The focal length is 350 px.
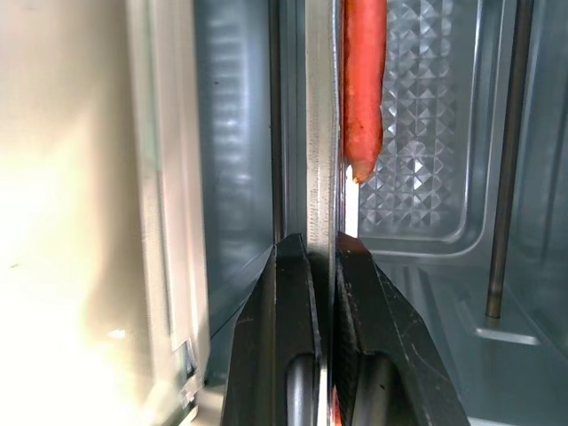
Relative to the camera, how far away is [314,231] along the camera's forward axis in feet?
0.243

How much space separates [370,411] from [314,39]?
0.071 m

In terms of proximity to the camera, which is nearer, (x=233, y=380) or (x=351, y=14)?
(x=233, y=380)

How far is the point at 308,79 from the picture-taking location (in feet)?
0.236

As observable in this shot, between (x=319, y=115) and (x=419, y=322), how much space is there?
0.147ft

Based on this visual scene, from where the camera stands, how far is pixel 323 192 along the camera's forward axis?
7.3 centimetres

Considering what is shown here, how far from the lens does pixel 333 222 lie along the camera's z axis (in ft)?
0.240

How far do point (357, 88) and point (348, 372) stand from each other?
63 millimetres

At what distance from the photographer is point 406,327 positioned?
6.3 cm

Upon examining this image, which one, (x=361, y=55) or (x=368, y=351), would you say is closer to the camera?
(x=368, y=351)

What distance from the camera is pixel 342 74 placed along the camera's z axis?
81 mm

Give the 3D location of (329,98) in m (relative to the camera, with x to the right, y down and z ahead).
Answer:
(0.010, -0.023, 0.071)

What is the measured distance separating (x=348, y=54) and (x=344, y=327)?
0.063 meters

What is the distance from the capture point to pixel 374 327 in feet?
0.198

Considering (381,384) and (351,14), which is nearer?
(381,384)

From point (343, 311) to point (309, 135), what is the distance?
36 millimetres

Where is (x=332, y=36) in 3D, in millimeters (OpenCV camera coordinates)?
(10, -35, 69)

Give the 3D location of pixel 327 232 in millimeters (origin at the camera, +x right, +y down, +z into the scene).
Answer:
(10, 4, 73)

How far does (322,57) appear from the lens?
0.070m

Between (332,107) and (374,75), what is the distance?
0.073 ft

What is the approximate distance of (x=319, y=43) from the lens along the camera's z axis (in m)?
0.070
